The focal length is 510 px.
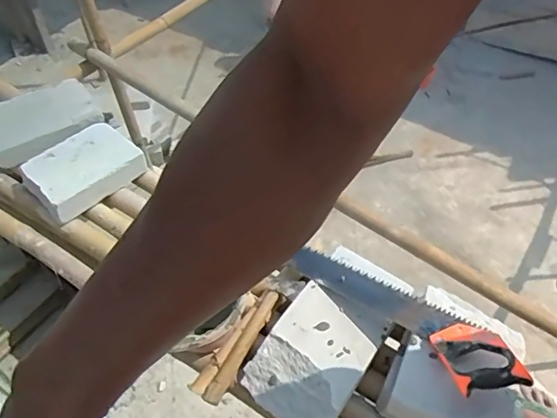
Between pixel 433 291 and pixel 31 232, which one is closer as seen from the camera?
pixel 433 291

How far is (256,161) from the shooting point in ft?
0.90

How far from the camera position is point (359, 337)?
3.335ft

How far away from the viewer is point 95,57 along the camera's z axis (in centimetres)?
179.1

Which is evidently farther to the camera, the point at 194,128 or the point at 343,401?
the point at 343,401

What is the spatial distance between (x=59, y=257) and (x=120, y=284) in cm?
102.9

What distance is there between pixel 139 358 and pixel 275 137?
0.15 metres

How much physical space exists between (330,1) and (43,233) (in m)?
1.16

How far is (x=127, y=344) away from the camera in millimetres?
286

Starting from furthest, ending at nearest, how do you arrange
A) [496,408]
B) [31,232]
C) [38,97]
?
1. [38,97]
2. [31,232]
3. [496,408]

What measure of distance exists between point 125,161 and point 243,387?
619 mm

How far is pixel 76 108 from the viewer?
1402 mm

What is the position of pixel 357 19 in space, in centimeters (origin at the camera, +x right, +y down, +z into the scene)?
(3.4, -8.1, 21.7)

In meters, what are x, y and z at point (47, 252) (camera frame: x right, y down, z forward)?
(-0.553, 0.104, 1.216)

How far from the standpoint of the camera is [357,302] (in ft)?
3.42

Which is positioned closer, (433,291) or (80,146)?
(433,291)

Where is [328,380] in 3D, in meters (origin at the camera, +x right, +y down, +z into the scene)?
(0.094, 0.322, 0.960)

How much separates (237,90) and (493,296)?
3.767 ft

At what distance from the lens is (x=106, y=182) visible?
1.27 meters

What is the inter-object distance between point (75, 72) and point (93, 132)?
1.771 feet

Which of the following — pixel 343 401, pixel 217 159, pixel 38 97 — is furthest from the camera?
pixel 38 97

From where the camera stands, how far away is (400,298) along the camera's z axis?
3.382ft

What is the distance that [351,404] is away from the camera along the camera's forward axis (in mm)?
1022
